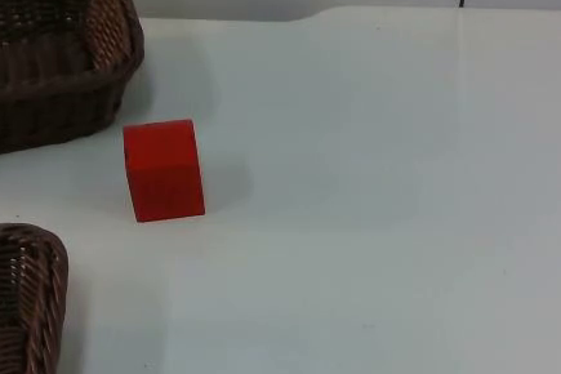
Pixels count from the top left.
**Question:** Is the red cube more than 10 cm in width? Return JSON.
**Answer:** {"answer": false}

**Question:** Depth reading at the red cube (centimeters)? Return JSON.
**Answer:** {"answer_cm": 52.4}

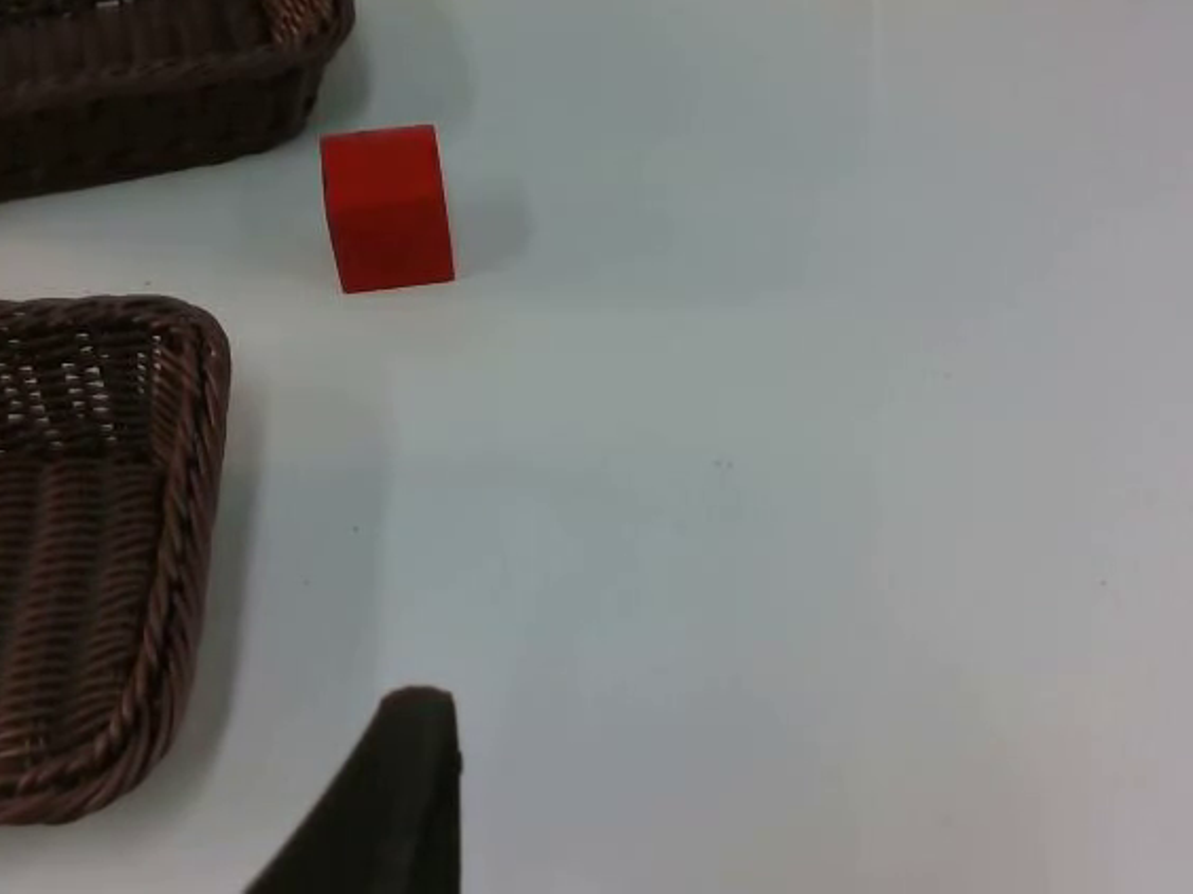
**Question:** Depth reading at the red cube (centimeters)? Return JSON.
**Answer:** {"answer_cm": 52.3}

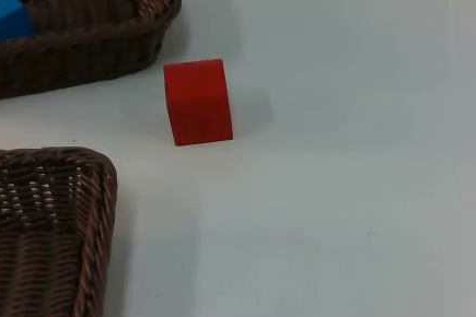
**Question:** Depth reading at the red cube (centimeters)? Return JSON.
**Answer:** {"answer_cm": 52.5}

